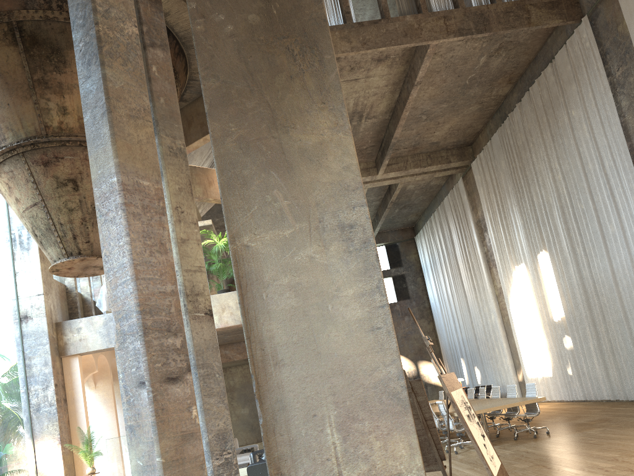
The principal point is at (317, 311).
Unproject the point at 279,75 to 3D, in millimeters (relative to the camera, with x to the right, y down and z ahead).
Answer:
(-297, -1867, 4315)

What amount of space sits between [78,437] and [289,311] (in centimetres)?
854

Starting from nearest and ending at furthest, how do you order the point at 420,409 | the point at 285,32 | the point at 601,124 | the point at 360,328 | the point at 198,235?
1. the point at 360,328
2. the point at 285,32
3. the point at 198,235
4. the point at 420,409
5. the point at 601,124

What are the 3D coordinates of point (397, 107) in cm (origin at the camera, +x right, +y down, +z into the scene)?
(231, -587, 1565)

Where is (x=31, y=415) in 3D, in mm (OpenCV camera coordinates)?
(-5426, 1971, 10333)

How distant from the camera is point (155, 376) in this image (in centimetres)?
315

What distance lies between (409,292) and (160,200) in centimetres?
2566

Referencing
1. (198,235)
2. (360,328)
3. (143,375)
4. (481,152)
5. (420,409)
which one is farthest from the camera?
(481,152)

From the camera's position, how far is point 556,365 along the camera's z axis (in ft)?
53.2

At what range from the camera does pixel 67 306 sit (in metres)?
12.1

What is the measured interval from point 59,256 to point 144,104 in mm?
3516

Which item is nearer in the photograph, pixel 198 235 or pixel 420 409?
pixel 198 235

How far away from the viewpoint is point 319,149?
4227 millimetres

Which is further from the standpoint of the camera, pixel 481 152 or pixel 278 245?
pixel 481 152

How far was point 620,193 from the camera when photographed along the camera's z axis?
1210cm

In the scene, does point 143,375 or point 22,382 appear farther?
point 22,382

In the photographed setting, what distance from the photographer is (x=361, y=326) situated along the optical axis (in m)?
4.01

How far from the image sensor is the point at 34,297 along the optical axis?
10.7m

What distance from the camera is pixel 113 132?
3.36 meters

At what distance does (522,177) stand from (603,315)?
497cm

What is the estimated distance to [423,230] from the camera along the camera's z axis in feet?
87.5

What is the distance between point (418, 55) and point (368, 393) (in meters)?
11.6

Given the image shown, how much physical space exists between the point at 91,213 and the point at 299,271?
355cm
